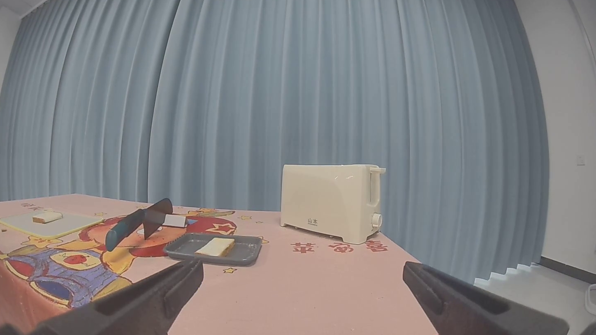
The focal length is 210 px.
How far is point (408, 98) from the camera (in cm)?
125.8
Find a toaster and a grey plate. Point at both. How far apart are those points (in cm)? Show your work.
Toaster: at (325, 199), depth ~ 45.4 cm
Grey plate: at (245, 250), depth ~ 35.5 cm
Offset in the image plane ~ 16.6 cm
Depth offset = 45.4 - 35.5 = 9.9 cm
Straight-line distance = sqrt(offset in the image plane**2 + depth offset**2) = sqrt(16.6**2 + 9.9**2) = 19.3 cm
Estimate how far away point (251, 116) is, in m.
1.210
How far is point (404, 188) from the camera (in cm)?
125.8
